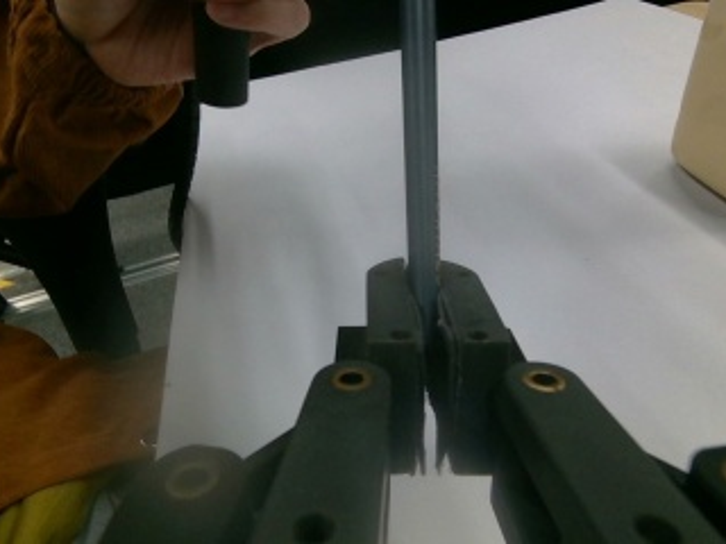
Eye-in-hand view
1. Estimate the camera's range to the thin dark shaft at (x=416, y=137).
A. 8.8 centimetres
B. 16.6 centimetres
A
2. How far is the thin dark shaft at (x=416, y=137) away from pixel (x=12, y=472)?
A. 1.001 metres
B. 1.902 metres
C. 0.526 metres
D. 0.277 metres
D
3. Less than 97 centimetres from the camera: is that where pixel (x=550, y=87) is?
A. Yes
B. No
A
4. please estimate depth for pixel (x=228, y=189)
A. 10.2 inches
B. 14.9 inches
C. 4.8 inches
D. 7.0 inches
B
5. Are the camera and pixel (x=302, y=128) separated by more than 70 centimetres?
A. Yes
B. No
B
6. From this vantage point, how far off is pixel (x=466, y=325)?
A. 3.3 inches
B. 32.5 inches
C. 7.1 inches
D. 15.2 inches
A
